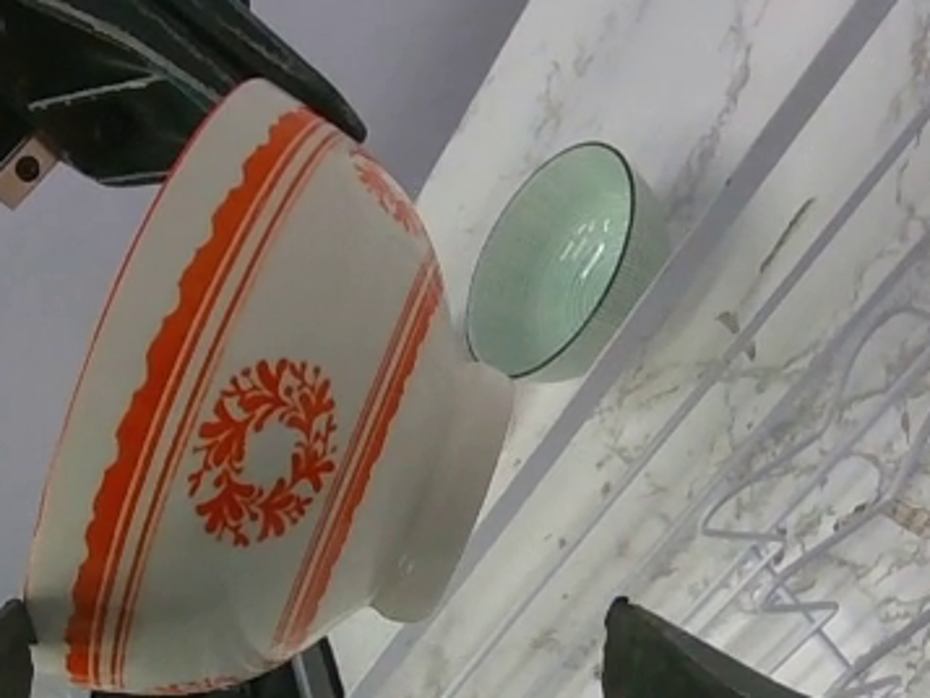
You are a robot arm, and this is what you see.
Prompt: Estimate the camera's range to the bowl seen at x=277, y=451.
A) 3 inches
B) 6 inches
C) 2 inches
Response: B

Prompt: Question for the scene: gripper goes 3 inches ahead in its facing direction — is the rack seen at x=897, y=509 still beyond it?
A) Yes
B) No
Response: A

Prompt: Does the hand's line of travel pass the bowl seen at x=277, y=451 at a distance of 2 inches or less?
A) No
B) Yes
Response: B

